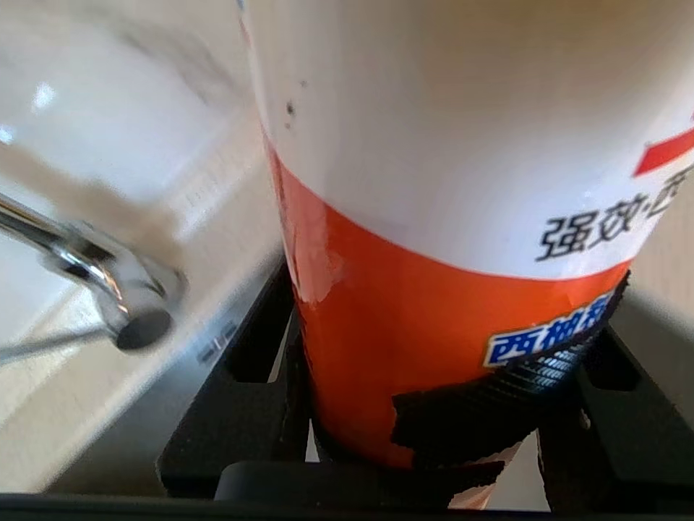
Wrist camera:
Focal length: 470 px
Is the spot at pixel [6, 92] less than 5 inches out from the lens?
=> No
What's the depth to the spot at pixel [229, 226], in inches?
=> The spot at pixel [229, 226] sits about 18.9 inches away.
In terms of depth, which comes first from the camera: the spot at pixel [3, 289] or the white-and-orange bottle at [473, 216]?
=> The white-and-orange bottle at [473, 216], I think.
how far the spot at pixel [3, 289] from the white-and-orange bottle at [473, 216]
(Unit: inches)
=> Around 18.8 inches.
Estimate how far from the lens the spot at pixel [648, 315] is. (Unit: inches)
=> Around 11.7 inches.
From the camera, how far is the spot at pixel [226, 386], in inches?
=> Roughly 3.4 inches.
